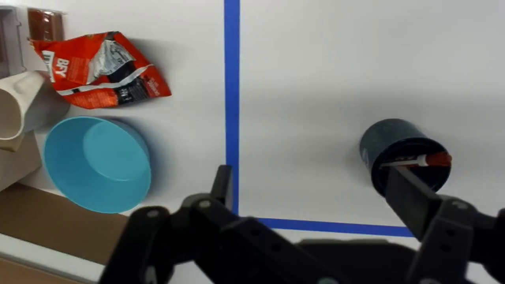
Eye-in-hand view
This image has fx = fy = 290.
The span of the bowl at column 99, row 163 from edge to edge is 0.18 metres.
Along the camera's viewing axis, the bowl at column 99, row 163 is 0.54 metres out.
The distance of the cup at column 388, row 135 from the marker at column 436, row 159 is about 0.07 metres.
